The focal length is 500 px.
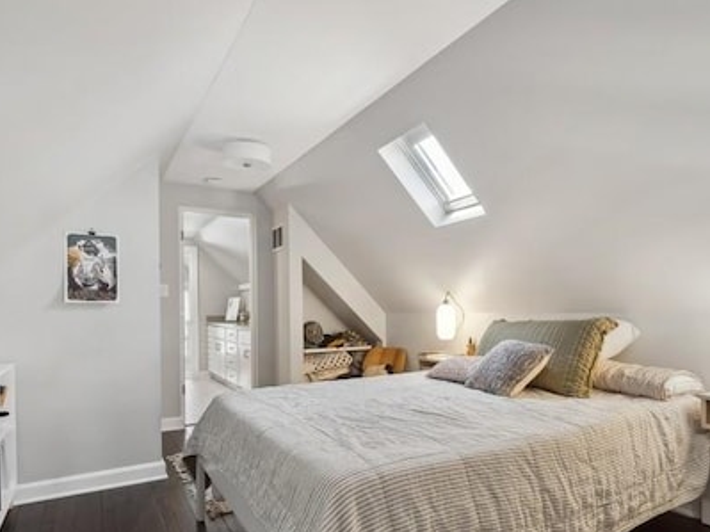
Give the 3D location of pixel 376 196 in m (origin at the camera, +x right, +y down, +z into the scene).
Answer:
(0.18, -0.51, 3.82)

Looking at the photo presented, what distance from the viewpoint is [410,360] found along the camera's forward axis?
4799mm

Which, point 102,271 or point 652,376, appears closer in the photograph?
point 652,376

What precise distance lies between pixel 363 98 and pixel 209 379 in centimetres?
604

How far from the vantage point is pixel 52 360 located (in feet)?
10.3

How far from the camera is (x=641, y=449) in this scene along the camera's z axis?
2.01 metres

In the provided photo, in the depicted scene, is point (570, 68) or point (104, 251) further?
point (104, 251)

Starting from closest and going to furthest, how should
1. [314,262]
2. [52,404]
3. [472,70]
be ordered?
1. [472,70]
2. [52,404]
3. [314,262]

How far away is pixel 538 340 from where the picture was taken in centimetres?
291

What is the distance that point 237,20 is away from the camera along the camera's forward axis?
2.00 m

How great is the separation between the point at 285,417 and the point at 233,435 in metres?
0.27

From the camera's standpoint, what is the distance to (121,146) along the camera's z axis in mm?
2654

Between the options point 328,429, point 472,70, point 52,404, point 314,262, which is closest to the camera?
point 328,429

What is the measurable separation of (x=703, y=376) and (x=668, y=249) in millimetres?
722

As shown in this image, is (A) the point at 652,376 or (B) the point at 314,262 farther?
(B) the point at 314,262

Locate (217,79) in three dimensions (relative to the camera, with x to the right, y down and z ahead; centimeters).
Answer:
(-63, -87, 253)

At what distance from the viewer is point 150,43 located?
5.80 ft

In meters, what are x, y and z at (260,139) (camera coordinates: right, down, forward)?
(-0.60, -0.81, 3.42)

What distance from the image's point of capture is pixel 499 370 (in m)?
2.70

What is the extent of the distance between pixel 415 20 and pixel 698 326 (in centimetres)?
214

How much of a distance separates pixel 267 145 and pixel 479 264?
1.69 meters

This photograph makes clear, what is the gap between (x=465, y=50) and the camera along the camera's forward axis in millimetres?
2286

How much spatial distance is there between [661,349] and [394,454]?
79.5 inches
